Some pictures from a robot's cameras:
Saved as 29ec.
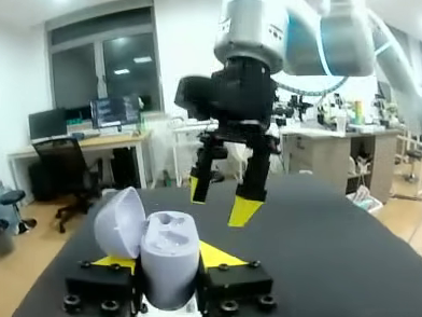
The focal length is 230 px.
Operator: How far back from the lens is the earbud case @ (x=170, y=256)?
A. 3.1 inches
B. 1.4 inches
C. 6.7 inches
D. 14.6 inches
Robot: A.
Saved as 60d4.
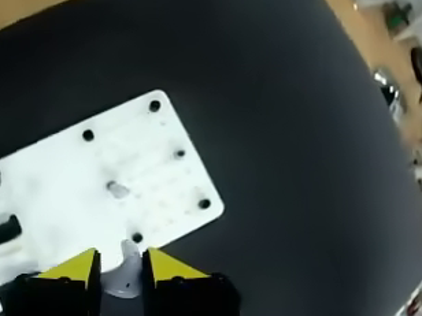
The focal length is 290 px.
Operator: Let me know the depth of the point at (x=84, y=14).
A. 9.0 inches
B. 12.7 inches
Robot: B.
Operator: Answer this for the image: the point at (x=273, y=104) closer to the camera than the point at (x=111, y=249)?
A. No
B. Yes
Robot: A.
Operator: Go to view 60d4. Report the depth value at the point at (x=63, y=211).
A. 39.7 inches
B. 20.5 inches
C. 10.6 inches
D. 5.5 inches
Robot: C.
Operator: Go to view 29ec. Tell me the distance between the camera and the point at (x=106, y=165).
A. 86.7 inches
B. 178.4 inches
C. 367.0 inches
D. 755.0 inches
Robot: A.
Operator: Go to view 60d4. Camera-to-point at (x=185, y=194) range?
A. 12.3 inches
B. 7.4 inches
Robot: A.
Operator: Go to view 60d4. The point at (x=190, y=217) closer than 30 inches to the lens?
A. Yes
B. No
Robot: A.
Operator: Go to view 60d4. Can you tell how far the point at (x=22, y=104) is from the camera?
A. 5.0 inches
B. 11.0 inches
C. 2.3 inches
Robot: B.
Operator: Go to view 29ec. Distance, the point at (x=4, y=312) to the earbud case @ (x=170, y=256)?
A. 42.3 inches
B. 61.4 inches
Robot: B.
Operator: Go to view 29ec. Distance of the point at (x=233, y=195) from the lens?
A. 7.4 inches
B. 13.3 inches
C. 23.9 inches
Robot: C.
